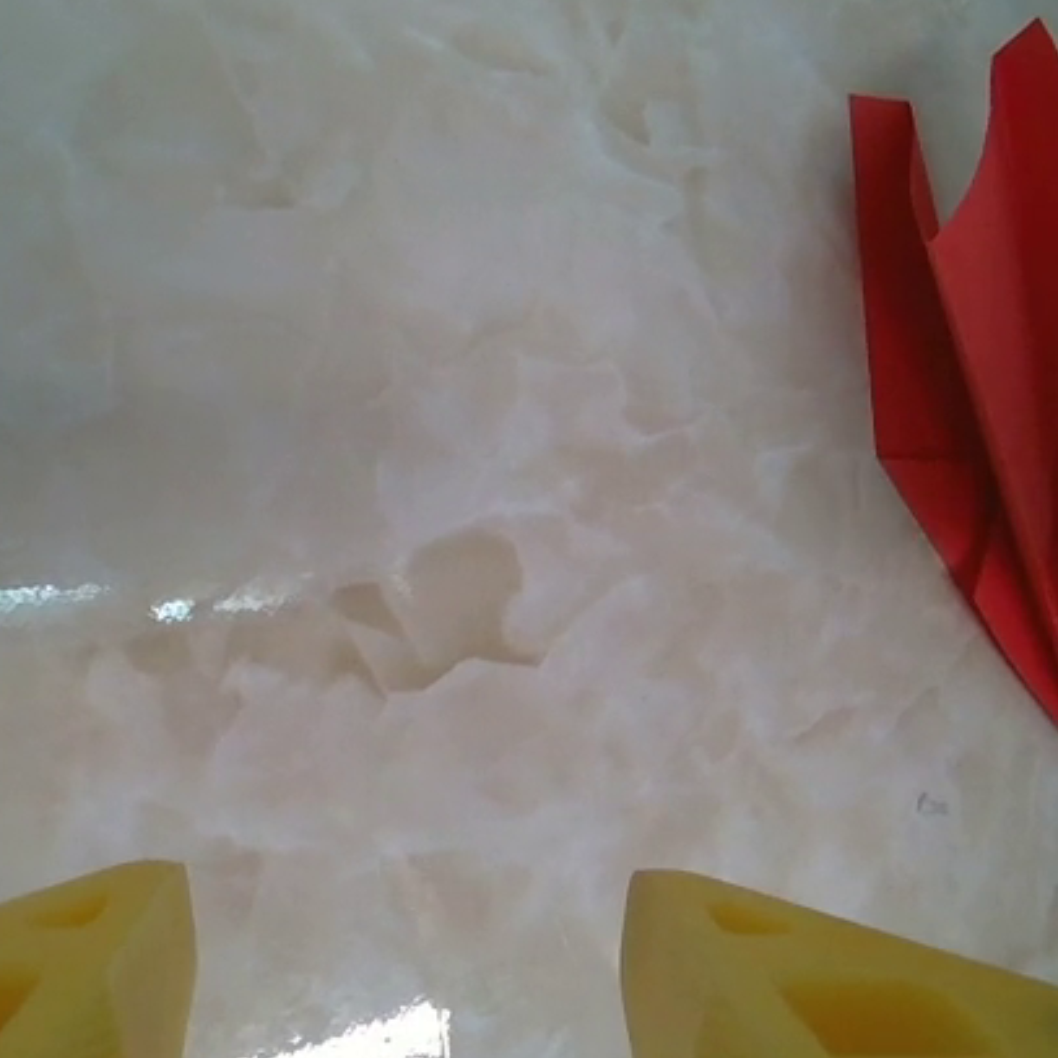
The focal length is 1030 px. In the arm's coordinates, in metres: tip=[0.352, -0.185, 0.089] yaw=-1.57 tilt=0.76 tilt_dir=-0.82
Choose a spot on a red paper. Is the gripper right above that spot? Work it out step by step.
Red paper: pixel (1056, 396)
Where the gripper would land: (123, 775)
Gap right in the picture: about 0.241 m
Gap up in the picture: about 0.079 m
Picture right, in the arm's axes = (cos(yaw), sin(yaw)) = (cos(-1.57), sin(-1.57)) = (0.001, -1.000)
Picture up, in the arm's axes = (-sin(yaw), cos(yaw)) = (1.000, 0.001)
Move = gap right * picture right + gap up * picture up = 0.241 * (0.001, -1.000) + 0.079 * (1.000, 0.001) = (0.079, -0.241) m
Target = tip + move = (0.352, -0.185) + (0.079, -0.241) = (0.431, -0.426) m
Distance to move = sqrt(0.079^2 + (-0.241)^2) = 0.254 m
Lined up (within 0.02 m)? 0.254 >= 0.02, so no
